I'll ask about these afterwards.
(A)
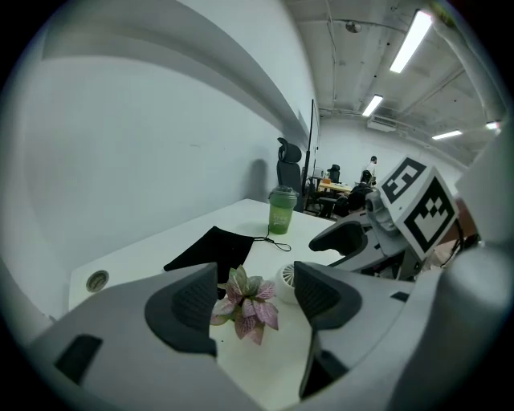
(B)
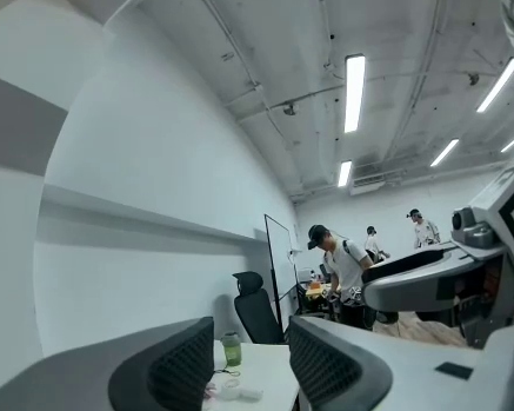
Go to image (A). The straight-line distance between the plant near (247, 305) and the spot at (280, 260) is 7.5 in.
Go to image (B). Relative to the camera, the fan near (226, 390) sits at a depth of 16.0 in.
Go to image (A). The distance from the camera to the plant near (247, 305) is 4.4 in.
